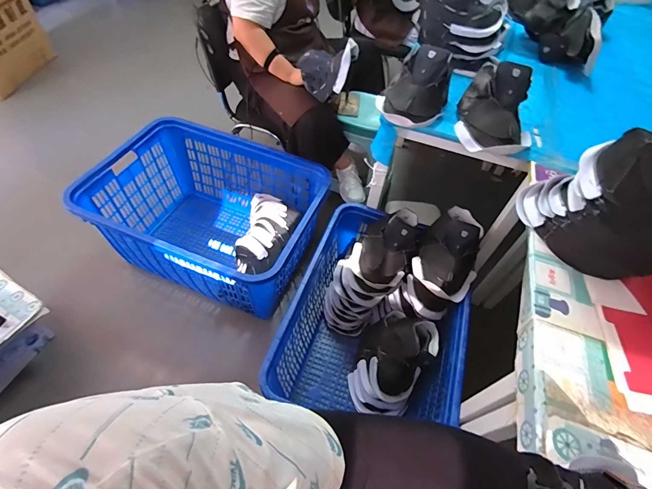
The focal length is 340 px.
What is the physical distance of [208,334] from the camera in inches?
53.36

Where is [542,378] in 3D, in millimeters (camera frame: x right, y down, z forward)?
(349, 216, 552)

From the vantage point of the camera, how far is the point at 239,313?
1.379 m

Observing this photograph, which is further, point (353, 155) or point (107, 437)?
point (353, 155)

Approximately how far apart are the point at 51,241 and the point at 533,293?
171.4 cm

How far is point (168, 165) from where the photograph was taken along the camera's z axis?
61.11 inches

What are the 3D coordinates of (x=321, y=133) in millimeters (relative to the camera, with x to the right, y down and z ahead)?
(-17, -426, 1318)

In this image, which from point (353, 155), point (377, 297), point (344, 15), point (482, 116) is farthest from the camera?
point (344, 15)

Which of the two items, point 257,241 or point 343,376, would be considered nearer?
point 343,376

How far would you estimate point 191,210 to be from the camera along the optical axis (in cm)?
166.3

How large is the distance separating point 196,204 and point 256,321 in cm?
69.3

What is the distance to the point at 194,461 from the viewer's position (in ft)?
0.731

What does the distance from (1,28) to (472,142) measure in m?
2.604

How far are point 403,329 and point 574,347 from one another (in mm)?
531

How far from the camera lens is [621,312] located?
63.8 centimetres

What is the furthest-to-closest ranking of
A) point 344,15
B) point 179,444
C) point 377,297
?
1. point 344,15
2. point 377,297
3. point 179,444

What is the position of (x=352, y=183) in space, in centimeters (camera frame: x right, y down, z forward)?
(12.6, -28.9, 161.4)

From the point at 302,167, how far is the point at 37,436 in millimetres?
1264

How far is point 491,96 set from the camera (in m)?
0.902

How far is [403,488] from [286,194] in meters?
1.293

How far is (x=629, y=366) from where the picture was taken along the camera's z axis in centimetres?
57.6

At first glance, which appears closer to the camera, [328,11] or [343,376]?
[343,376]

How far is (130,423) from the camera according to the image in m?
0.212
